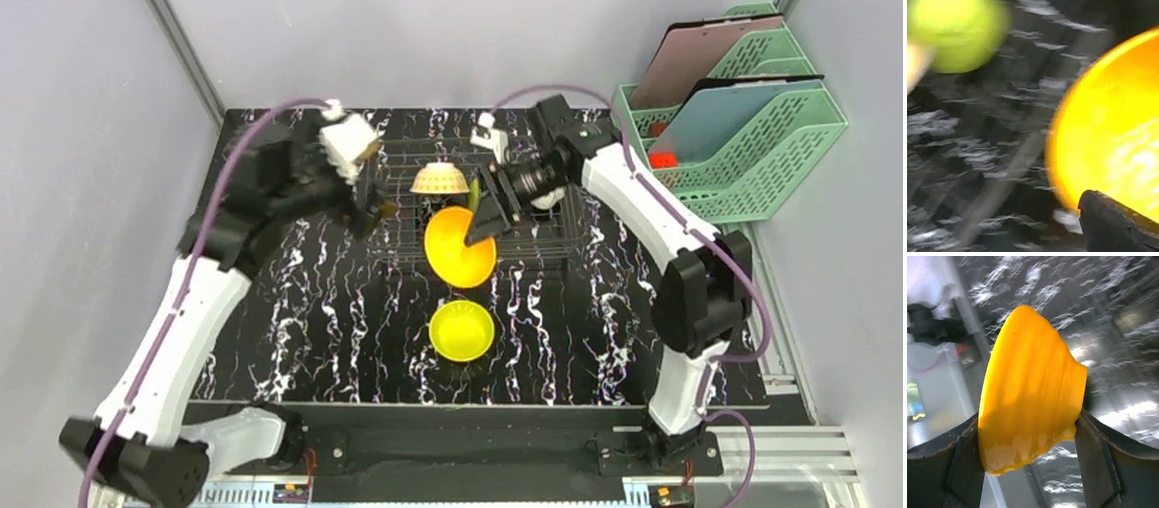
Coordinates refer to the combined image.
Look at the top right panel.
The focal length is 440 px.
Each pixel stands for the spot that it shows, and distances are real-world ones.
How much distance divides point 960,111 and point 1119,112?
27.2 centimetres

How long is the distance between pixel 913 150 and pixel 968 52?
4.84 inches

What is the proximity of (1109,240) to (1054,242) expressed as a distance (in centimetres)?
32.6

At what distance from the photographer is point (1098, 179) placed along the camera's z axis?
25.5 centimetres

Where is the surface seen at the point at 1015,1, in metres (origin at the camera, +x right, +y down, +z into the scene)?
(-0.021, -0.147, 0.532)

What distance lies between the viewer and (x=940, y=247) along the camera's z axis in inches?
17.29

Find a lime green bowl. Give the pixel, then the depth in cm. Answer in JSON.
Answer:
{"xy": [952, 23], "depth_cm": 44.5}

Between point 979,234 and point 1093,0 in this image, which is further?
point 1093,0

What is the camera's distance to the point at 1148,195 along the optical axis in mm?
260

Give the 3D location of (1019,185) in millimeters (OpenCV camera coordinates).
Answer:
(-15, 62, 460)

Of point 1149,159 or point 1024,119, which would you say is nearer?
point 1149,159

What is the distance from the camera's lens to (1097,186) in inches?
10.04

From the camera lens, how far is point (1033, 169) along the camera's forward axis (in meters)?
0.466

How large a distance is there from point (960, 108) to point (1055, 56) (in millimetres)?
121

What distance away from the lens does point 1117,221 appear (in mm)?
121

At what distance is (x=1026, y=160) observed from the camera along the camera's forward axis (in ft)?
1.537

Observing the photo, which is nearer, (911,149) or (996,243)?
(996,243)

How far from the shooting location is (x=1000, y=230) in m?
0.445
